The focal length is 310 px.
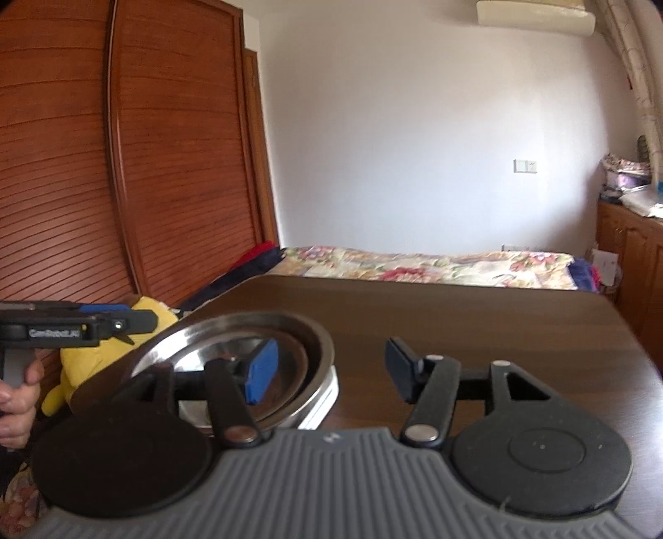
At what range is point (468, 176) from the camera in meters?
1.84

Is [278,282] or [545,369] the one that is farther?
[278,282]

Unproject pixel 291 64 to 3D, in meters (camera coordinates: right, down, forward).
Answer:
(-0.340, -1.654, 2.006)

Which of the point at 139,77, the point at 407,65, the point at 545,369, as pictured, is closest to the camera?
the point at 545,369

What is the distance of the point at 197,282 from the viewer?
43.69 inches

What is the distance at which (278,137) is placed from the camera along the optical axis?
7.464 feet

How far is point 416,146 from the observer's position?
1.91 metres

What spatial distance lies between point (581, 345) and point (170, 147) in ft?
4.01

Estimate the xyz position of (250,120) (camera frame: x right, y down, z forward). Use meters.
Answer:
(-0.398, -0.728, 1.298)

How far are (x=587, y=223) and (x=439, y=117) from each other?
1269 millimetres

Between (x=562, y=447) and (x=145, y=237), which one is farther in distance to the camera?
(x=145, y=237)

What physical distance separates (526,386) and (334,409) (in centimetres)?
20.7

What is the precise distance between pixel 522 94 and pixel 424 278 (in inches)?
59.21

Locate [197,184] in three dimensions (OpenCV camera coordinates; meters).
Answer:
(-0.533, -0.347, 1.074)

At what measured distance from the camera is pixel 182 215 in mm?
1023

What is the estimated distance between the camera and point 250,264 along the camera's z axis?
50.55 inches

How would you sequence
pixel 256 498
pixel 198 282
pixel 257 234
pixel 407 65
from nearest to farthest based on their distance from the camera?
pixel 256 498 < pixel 198 282 < pixel 257 234 < pixel 407 65

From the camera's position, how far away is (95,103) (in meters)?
0.63

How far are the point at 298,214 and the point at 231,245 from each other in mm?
1224

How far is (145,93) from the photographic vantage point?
774 millimetres

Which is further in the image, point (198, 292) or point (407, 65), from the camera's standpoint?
point (407, 65)

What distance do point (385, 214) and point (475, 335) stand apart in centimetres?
191.2

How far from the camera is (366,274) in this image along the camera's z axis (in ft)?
4.21
